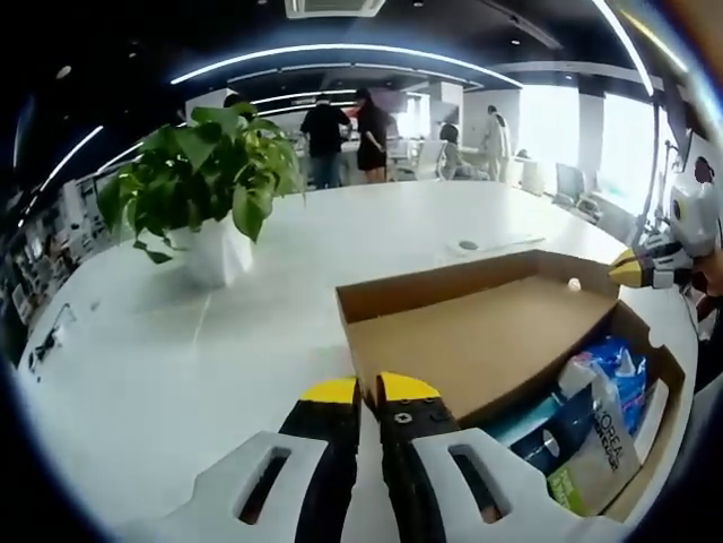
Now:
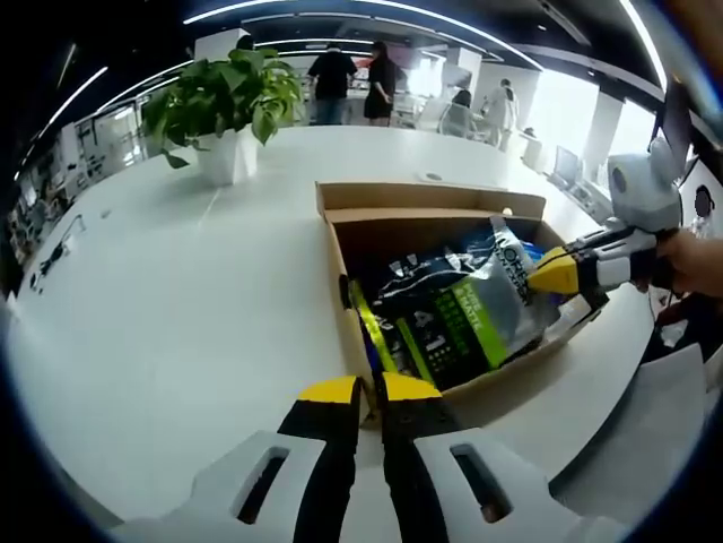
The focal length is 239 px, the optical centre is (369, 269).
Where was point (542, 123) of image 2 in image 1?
[533, 142]
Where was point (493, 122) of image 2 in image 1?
[490, 154]
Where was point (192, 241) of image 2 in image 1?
[185, 381]
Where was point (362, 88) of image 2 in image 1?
[353, 140]
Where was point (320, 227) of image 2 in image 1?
[352, 363]
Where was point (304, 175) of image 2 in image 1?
[313, 264]
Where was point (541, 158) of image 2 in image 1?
[538, 178]
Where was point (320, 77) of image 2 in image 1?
[312, 133]
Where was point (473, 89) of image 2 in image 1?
[462, 122]
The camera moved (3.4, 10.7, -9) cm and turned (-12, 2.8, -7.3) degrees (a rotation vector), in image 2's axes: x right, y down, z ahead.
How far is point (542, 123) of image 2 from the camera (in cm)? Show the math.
Match in image 1: (533, 142)
Lens distortion: too large to triangulate
Depth by eye: about 325.0 cm
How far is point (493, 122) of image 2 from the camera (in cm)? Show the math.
Match in image 1: (490, 154)
Lens distortion: too large to triangulate
Depth by eye: about 286.5 cm
